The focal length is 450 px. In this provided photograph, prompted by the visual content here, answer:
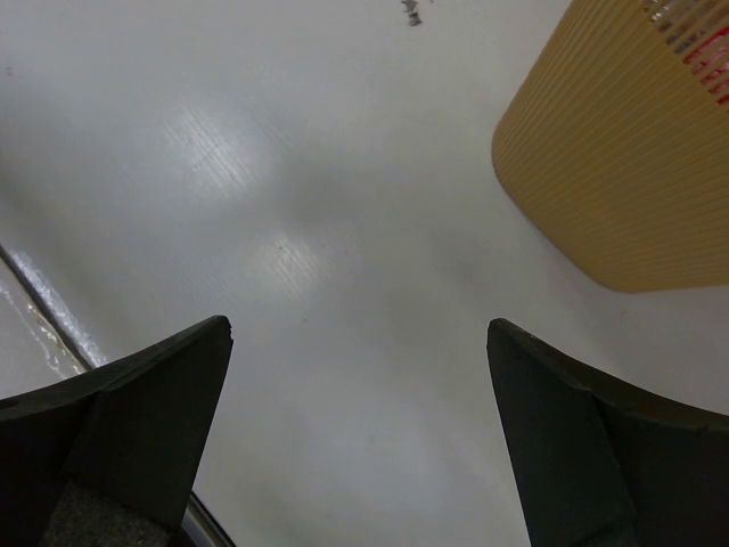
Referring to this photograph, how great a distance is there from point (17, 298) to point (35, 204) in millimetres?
72

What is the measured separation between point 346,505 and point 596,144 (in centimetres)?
29.1

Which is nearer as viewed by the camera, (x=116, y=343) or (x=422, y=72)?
(x=116, y=343)

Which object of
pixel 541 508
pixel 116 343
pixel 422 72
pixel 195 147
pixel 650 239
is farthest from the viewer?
pixel 422 72

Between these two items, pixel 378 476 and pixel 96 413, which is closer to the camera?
pixel 96 413

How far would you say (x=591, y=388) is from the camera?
0.086 metres

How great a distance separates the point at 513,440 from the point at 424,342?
227mm

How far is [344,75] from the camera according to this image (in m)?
0.382

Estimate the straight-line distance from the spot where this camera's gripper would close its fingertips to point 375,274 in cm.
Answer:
20.6

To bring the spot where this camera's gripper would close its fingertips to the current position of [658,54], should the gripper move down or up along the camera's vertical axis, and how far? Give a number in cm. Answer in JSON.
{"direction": "up", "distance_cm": 11.0}

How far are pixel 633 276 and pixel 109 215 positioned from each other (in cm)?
39.5

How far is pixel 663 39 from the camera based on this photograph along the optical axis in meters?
0.181

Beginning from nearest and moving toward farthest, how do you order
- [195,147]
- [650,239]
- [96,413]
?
1. [96,413]
2. [650,239]
3. [195,147]

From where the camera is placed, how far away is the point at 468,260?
1.196 ft

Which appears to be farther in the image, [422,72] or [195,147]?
[422,72]

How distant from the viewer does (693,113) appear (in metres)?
0.189

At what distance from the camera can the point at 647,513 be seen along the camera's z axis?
0.065 meters

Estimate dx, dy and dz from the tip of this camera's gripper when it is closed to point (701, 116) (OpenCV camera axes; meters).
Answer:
(0.144, -0.084, 0.038)

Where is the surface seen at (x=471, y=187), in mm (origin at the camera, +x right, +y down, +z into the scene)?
(81, -70, 376)

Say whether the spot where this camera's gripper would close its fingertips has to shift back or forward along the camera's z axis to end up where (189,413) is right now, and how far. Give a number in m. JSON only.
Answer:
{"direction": "back", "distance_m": 0.032}

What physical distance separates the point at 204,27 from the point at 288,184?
6.18 inches

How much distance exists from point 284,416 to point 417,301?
0.436ft

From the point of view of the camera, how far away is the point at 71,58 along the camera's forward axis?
0.361 meters

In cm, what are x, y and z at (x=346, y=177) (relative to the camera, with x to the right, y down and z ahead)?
(-2.3, -7.6, 36.7)

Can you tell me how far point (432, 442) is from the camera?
0.337 m

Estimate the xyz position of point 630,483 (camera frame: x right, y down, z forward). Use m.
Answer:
(0.038, 0.032, 0.066)

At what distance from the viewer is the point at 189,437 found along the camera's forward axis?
0.117 meters
